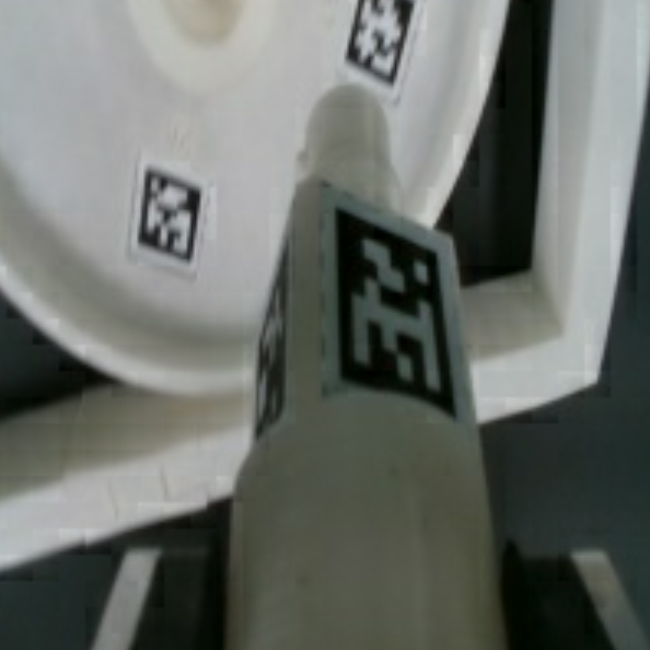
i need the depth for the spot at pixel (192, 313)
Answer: around 21.0 cm
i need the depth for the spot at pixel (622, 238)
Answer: around 20.0 cm
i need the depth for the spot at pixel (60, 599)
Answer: around 25.9 cm
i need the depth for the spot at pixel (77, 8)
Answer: around 16.8 cm
